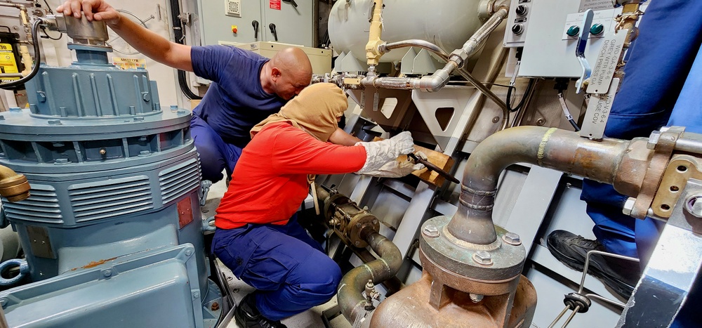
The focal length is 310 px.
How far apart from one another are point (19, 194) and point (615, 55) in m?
1.02

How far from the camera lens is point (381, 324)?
2.07ft

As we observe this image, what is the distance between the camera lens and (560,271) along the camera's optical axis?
1.06 metres

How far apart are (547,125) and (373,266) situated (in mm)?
929

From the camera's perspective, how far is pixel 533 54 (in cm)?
100

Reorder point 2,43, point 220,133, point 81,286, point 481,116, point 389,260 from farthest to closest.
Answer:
1. point 2,43
2. point 220,133
3. point 481,116
4. point 389,260
5. point 81,286

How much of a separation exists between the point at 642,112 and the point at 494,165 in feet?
1.15

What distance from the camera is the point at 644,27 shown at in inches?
25.1

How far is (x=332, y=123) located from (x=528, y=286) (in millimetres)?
1004

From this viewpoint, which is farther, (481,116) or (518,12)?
(481,116)

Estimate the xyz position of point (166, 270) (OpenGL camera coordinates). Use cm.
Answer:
(-45, -26, -74)

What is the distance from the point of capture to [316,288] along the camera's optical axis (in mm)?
1166

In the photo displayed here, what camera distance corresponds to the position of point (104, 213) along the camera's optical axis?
0.82m

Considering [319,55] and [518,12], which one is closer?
[518,12]

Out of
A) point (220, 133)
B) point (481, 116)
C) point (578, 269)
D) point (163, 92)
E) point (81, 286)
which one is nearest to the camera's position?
point (81, 286)

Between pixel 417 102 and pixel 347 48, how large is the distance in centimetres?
81

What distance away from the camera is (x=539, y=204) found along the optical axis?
112 centimetres

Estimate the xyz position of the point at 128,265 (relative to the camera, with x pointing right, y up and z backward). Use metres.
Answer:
(-0.54, -0.25, -0.74)

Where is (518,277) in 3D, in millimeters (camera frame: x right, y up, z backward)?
(324, -219, -591)

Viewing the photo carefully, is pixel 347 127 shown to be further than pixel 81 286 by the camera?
Yes

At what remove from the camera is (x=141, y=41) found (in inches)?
52.7

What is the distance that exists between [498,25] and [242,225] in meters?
1.40

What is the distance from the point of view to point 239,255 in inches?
49.0
